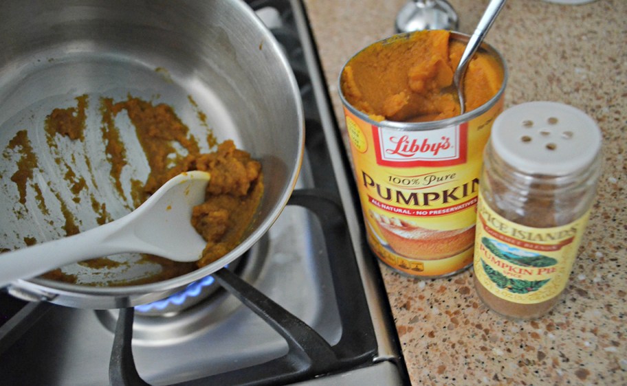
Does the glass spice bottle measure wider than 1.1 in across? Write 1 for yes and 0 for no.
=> 1
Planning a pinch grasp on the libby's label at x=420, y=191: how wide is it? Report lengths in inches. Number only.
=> 2.7
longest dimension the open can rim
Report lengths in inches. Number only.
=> 2.9
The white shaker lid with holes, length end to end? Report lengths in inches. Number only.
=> 1.8
